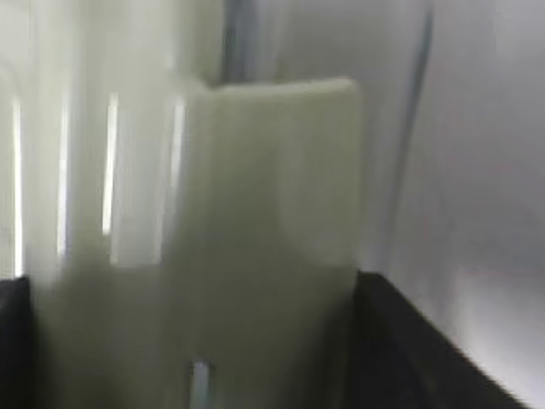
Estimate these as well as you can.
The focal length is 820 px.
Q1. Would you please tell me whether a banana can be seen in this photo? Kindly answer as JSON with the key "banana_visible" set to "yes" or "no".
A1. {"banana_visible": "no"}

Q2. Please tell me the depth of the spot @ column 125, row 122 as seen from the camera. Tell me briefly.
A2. 0.094 meters from the camera.

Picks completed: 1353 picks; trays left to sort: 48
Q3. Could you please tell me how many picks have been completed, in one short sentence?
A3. 1353 picks have been completed.

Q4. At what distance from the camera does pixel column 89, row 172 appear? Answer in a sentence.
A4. It's 0.098 meters away.

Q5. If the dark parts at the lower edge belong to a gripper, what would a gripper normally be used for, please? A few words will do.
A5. Grasping and holding objects

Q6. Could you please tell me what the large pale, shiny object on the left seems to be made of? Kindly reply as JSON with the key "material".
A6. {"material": "plastic"}

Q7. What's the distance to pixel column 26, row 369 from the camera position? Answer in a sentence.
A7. I'd estimate 0.103 meters.

